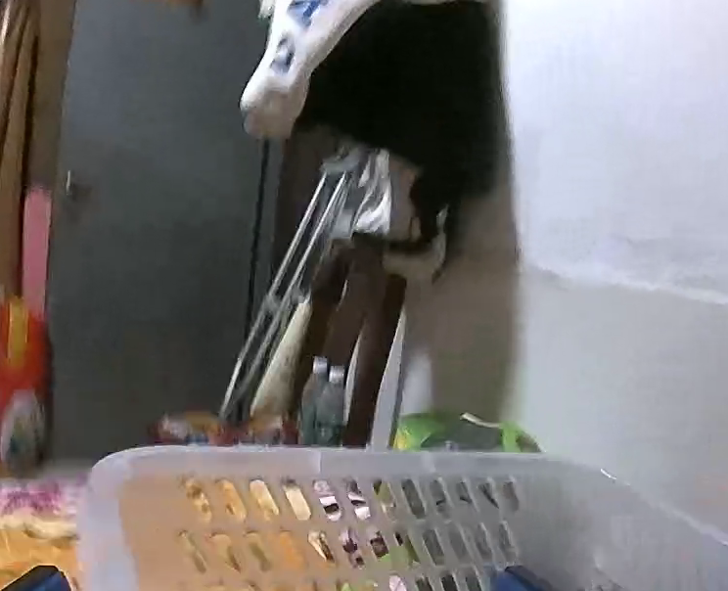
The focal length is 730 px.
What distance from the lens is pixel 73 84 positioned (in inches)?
92.36

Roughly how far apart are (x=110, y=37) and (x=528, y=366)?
6.356 ft

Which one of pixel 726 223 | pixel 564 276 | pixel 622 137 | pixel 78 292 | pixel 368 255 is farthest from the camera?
pixel 78 292

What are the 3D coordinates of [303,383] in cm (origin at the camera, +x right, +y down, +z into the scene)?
(-14.8, 21.5, 178.4)

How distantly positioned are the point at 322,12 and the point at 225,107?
5.221 ft

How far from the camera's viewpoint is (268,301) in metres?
1.98

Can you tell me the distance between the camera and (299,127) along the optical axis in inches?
46.89

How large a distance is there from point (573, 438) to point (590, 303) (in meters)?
0.21

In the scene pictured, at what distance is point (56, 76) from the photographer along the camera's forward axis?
2350 mm

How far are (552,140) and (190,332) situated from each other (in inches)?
69.22

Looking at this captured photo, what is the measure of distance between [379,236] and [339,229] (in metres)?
0.20

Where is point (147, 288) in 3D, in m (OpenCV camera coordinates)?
(-0.776, -0.037, 2.554)

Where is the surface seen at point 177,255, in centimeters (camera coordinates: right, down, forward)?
(-67.0, -15.2, 259.1)

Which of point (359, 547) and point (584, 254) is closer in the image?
point (359, 547)

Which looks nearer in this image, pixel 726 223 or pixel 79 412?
pixel 726 223

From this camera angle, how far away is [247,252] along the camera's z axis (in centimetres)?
270.9

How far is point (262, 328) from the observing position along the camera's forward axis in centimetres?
194.5

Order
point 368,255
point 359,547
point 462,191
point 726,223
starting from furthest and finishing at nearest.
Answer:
point 368,255 → point 462,191 → point 726,223 → point 359,547

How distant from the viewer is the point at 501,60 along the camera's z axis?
1350 mm

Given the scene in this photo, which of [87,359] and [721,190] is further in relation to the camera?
[87,359]

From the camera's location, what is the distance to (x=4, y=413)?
217.6cm

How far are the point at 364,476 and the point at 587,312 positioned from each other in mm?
827

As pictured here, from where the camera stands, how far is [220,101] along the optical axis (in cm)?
258.7
